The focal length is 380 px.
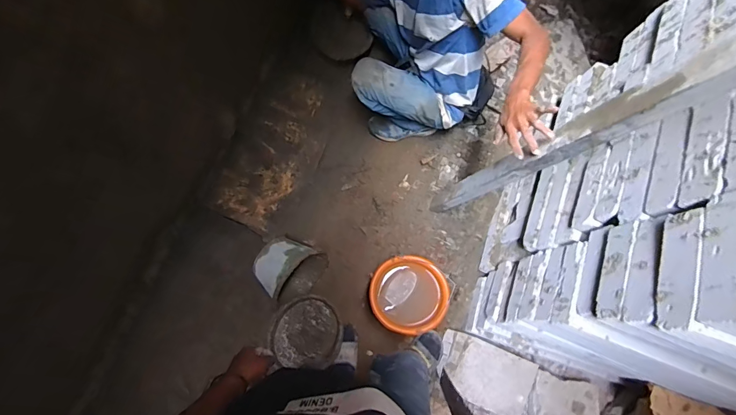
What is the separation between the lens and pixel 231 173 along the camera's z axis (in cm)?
149.2

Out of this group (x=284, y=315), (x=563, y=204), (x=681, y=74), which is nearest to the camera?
(x=681, y=74)

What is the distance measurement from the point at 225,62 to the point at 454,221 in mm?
1020

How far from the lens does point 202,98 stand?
123.3 centimetres

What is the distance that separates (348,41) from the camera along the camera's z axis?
1.608 meters

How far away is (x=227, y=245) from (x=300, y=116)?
0.612 m

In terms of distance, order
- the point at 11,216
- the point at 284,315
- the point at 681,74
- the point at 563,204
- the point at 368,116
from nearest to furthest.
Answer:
the point at 681,74 → the point at 11,216 → the point at 563,204 → the point at 284,315 → the point at 368,116

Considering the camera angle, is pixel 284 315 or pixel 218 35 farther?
pixel 284 315

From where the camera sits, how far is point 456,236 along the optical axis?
1533mm

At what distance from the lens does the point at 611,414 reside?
135.4cm

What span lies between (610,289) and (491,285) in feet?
1.911

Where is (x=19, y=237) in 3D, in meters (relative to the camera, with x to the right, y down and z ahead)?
(-0.799, 0.068, 0.839)

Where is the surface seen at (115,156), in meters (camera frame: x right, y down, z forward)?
(-0.687, -0.139, 1.004)

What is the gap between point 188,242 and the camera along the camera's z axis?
1452 mm

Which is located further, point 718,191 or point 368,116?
point 368,116

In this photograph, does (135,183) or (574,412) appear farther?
(574,412)

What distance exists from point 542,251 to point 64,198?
49.59 inches

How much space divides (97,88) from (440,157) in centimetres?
118.9

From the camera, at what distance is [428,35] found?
4.068 ft

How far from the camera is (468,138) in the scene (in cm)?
162.4

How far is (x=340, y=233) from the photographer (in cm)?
151.7

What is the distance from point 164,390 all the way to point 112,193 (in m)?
0.711

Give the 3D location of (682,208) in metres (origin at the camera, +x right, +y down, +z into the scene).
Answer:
(0.537, 0.001, 0.688)
